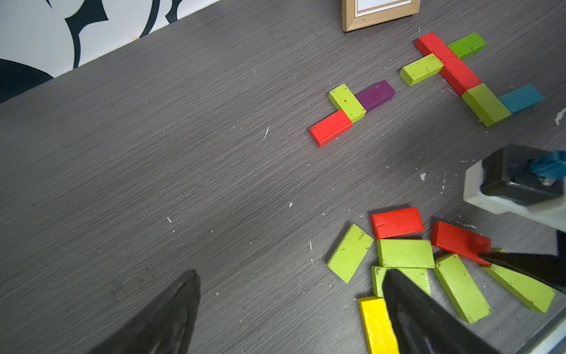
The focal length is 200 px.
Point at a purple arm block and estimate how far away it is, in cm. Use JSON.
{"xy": [374, 96], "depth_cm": 31.3}
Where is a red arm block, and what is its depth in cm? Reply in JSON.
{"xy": [335, 124], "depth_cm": 30.1}
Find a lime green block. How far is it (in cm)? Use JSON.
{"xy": [470, 304], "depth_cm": 21.6}
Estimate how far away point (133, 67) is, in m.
0.398
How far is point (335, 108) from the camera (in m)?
0.324
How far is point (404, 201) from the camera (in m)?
0.268
